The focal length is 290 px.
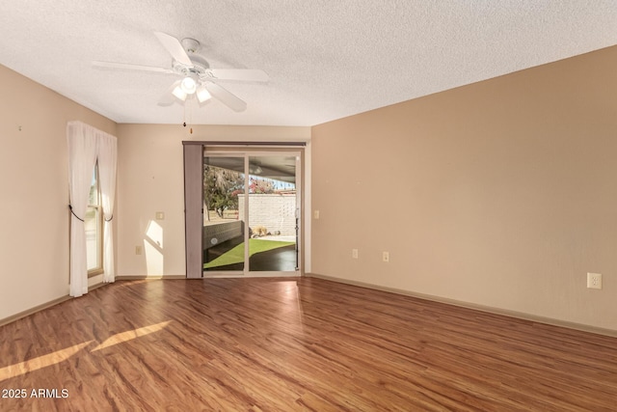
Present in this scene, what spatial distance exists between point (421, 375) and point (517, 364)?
783 millimetres

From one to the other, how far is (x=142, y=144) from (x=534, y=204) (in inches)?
215

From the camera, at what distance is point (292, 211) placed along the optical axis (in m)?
5.08

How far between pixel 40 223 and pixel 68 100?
5.23 feet

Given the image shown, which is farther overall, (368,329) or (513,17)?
(368,329)

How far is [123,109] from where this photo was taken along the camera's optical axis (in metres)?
4.14

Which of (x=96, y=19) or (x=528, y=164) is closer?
(x=96, y=19)

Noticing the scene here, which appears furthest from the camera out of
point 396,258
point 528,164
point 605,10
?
point 396,258

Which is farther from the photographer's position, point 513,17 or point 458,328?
point 458,328

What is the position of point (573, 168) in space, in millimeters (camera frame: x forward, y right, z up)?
(2820, 2539, 361)

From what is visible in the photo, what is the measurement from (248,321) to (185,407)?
1.27 meters

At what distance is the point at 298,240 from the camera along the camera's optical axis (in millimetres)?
5020

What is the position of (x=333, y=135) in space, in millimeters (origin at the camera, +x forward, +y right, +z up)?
(4730, 396, 1133)

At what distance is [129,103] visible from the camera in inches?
154

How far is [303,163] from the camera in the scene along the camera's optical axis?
5.00 m

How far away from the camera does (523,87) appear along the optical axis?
3.07 m

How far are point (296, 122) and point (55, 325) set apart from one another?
388 cm

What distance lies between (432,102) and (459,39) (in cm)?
129

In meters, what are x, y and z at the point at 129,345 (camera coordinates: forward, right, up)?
(2.43, -1.48, -1.16)

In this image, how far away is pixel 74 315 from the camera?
3.13 meters

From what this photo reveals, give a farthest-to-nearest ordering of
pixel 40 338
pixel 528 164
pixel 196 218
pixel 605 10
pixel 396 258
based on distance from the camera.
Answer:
pixel 196 218 → pixel 396 258 → pixel 528 164 → pixel 40 338 → pixel 605 10

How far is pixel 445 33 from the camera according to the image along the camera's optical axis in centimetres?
239

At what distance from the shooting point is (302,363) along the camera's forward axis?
2.15 meters
